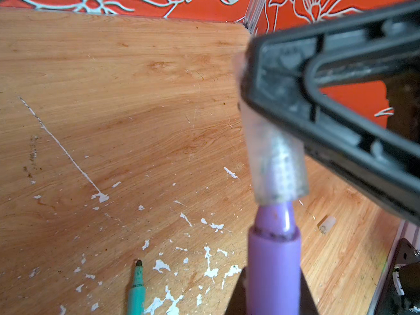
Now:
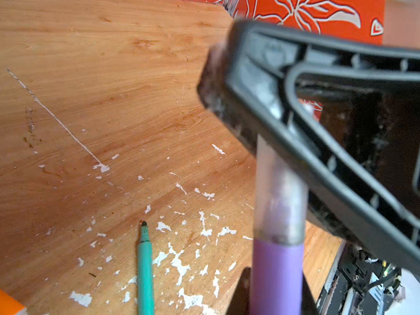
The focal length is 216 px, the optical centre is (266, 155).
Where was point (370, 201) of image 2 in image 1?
moved
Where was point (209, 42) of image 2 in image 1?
[226, 60]
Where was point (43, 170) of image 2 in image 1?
[38, 201]
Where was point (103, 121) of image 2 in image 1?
[108, 146]
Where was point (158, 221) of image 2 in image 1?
[156, 259]
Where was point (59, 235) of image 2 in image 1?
[43, 277]
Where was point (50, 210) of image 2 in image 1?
[38, 247]
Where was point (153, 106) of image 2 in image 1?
[163, 128]
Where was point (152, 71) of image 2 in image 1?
[164, 92]
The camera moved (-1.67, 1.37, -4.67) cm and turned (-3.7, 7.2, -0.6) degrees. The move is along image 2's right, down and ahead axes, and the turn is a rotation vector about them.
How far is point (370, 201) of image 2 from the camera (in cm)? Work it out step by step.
Match in image 1: it moved, so can't triangulate
Depth by eye ≈ 5.5 cm
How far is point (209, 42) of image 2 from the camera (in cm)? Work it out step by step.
Match in image 1: (226, 60)
Lens distortion: small, but non-square pixels can throw off triangulation
Depth by eye ≈ 56.7 cm
